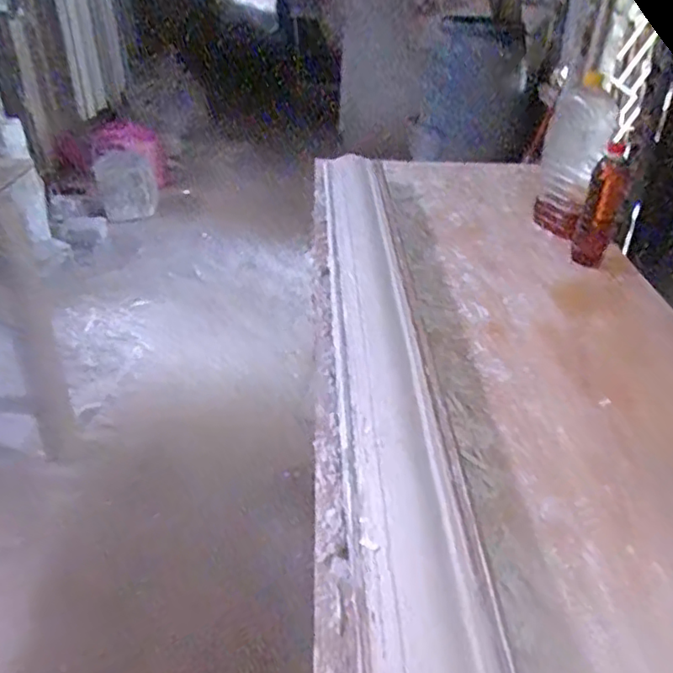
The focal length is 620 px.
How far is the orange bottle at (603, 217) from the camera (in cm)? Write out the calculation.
Endpoints: (618, 156), (583, 266)
Real span: about 20.8 cm
Span in the image = sqrt((618 - 583)^2 + (266 - 156)^2) = 115 px
Distance from the camera = focal length * real span / span in the image = 620 * 20.8 / 115 = 112.1 cm
